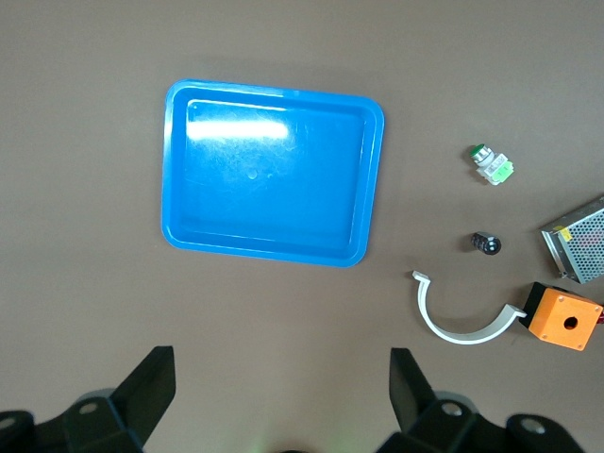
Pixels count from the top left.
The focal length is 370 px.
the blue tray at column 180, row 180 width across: 33.5 cm.
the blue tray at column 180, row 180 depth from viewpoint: 59.6 cm.
